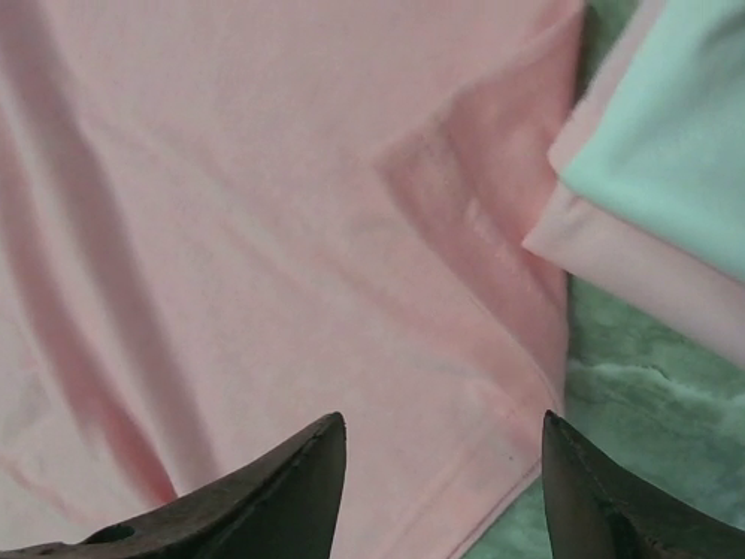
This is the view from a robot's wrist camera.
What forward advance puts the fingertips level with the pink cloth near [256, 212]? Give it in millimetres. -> about 89 millimetres
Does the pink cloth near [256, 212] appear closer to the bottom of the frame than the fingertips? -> no
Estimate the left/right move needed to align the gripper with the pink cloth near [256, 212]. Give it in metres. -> 0.068 metres to the left
